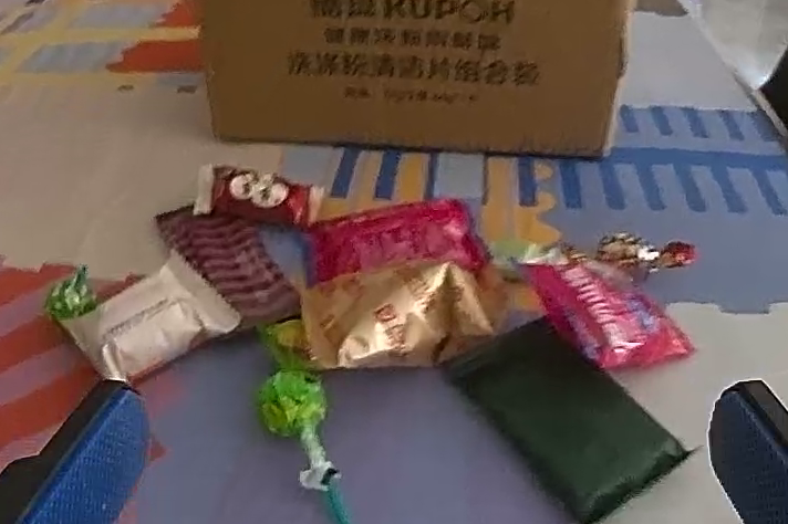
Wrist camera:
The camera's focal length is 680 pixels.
[request] With 12 o'clock as straight ahead, which is closer to the direction of the dark green pouch for a viewer at the camera looking where it looks: 3 o'clock or 9 o'clock?
[reply] 3 o'clock.
[request] Compared with panning right, does panning the camera left carry more or less chance of the dark green pouch blocking the middle of the view?
[reply] Less.
[request] If you index the photo as a matrix with rows counted from the top, does the pink packet near (435, 231) sit in an earlier row than the dark green pouch?
[reply] Yes.
